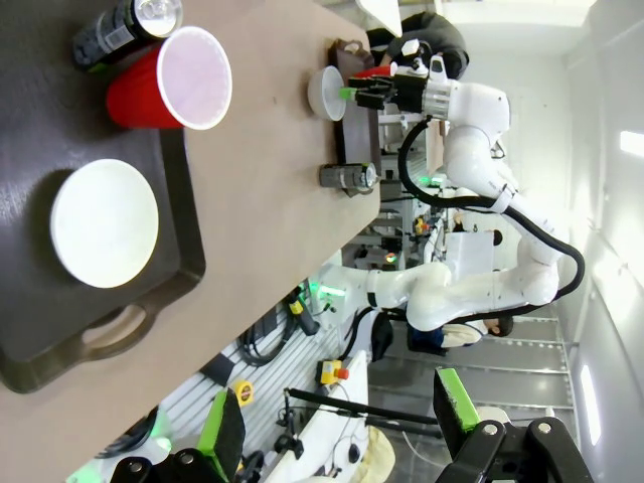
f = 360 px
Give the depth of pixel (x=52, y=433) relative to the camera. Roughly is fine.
30 cm.
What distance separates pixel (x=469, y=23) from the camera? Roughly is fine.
The camera is 402 cm from pixel (x=469, y=23).
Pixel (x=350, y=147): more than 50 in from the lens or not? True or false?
false
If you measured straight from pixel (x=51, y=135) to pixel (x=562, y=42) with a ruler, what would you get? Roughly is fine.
Best guess: 598 cm.
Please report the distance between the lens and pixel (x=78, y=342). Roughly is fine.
Its depth is about 33 cm.
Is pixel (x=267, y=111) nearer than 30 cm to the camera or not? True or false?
false
